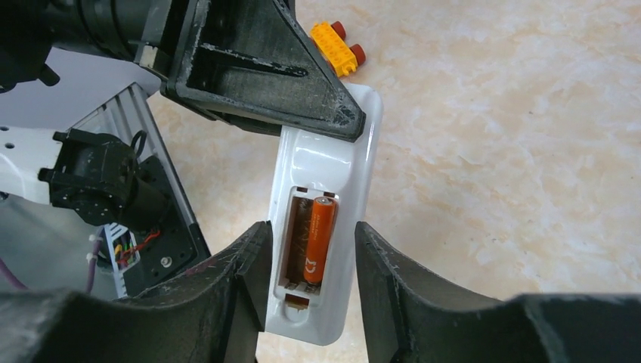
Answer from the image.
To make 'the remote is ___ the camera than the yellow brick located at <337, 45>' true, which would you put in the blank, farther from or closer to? Closer to.
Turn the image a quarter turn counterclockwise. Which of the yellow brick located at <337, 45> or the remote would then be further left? The yellow brick.
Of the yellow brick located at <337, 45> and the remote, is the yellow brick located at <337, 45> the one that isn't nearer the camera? Yes.
